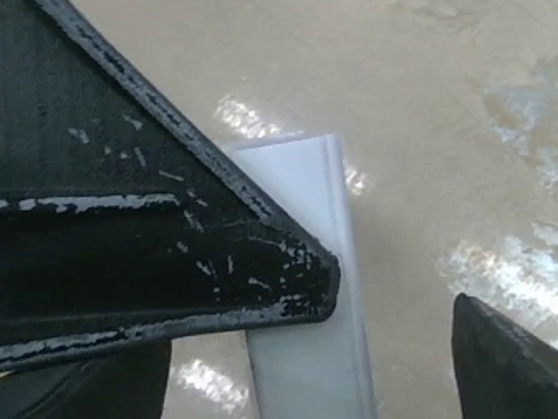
distance the spot at (103,388) and the spot at (416,313)
a. 219 mm
b. 46 mm
c. 100 mm
a. 219 mm
Quick one: depth of the spot at (414,146)?
a. 452 mm
b. 320 mm
b. 320 mm
Not the pixel distance, the real one: how far is the spot at (17,67) from the spot at (414,146)?
a. 110 mm
b. 50 mm
c. 532 mm
d. 242 mm
d. 242 mm
Find the depth of the spot at (103,388).
a. 75 mm
b. 106 mm
b. 106 mm
Out of the spot at (471,365) and the spot at (17,67), which one is the farther away?
a. the spot at (17,67)
b. the spot at (471,365)
b. the spot at (471,365)
Can you tell how far the spot at (416,313) is from the camera?
a. 632 mm
b. 303 mm
b. 303 mm
Please verify whether the lens is less than 70 mm from the spot at (471,380).
a. Yes
b. No
b. No
